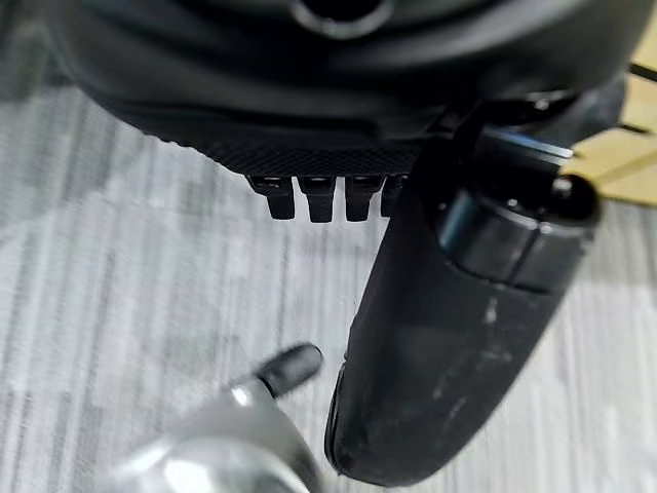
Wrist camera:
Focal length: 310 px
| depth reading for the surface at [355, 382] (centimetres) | 8 |
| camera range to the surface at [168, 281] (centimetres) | 56 |
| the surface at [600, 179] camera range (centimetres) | 66 |
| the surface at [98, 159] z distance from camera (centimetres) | 57 |
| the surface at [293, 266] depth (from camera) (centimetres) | 61 |
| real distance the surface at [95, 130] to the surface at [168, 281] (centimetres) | 32 |
